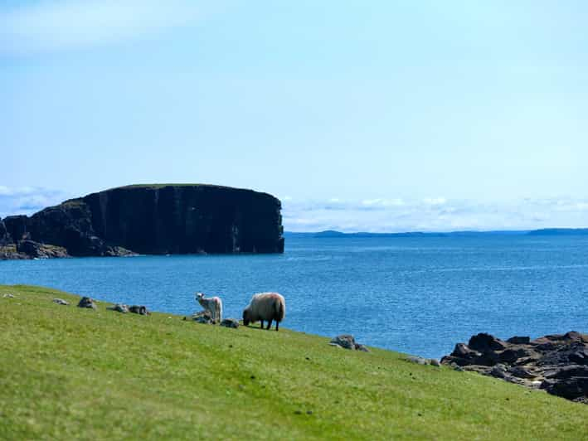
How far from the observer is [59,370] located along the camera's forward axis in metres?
23.0

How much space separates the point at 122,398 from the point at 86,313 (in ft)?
53.9

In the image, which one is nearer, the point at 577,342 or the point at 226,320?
the point at 226,320

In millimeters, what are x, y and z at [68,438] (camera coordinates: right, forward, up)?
(-5949, 18047, -5763)

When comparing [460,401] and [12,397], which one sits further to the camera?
[460,401]

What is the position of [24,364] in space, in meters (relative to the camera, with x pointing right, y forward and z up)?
(-9.11, 23.12, -4.86)

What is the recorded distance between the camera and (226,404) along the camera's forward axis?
23.2 metres

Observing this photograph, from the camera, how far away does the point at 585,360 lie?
5362cm

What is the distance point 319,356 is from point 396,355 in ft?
48.1

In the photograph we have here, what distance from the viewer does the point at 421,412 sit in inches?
1081

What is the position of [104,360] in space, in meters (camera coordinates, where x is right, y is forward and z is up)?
(-7.07, 25.58, -5.22)

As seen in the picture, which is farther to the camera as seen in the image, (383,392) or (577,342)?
(577,342)

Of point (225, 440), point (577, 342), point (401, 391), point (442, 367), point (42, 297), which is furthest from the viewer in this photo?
point (577, 342)

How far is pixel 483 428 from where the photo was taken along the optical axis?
27.0m

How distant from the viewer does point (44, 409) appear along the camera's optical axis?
19.6m

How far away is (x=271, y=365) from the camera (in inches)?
1156

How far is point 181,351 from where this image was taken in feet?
94.2

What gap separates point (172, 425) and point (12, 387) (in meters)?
5.34

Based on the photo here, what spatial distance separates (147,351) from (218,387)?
423 cm

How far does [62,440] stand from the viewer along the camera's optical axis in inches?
707

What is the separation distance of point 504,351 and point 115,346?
144 feet

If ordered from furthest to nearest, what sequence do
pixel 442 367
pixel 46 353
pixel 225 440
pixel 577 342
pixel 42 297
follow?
1. pixel 577 342
2. pixel 42 297
3. pixel 442 367
4. pixel 46 353
5. pixel 225 440

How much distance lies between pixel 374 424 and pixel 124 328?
13.2 meters
